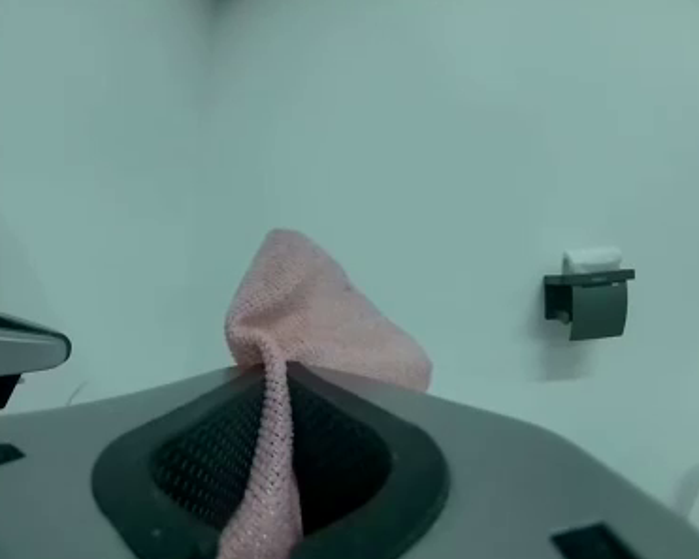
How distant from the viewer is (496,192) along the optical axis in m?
0.667

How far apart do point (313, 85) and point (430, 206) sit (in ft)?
1.722

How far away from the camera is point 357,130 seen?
2.434 feet

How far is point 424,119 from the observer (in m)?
0.696

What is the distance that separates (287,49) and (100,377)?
1.205 m

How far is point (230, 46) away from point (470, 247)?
115.0cm

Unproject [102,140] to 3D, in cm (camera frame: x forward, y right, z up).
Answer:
(50.6, -63.9, 35.2)

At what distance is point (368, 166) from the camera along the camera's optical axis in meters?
0.740

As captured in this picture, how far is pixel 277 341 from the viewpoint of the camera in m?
0.113

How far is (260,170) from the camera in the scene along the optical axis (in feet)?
2.696

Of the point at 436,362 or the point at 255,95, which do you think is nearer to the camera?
the point at 436,362

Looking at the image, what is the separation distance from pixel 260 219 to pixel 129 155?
44.8cm

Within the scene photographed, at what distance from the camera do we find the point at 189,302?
2.937 feet

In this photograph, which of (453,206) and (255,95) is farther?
(255,95)

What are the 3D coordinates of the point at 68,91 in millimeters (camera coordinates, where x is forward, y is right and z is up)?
(377, -669, 443)

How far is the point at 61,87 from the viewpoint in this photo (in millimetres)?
355
